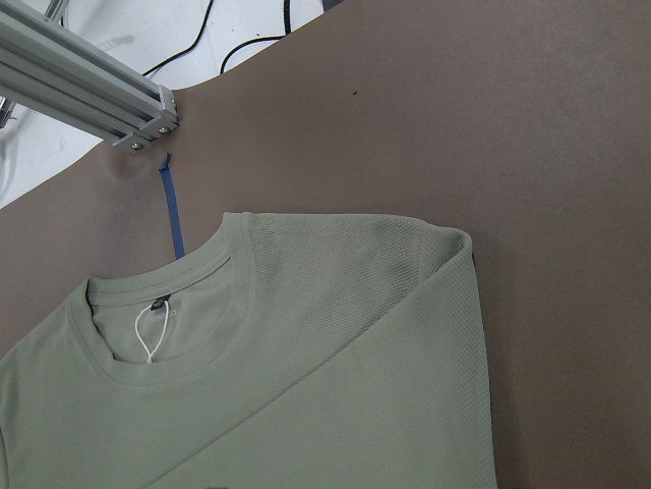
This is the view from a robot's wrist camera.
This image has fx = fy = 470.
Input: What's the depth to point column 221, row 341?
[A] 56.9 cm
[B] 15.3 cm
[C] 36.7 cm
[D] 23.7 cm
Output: [C]
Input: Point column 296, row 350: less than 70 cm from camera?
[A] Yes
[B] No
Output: [A]
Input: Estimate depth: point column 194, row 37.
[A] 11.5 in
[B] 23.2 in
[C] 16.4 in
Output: [B]
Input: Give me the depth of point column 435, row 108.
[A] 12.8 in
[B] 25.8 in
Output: [A]
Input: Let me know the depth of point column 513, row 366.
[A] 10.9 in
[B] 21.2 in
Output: [A]
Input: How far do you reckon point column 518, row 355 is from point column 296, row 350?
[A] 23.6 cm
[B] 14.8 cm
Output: [B]
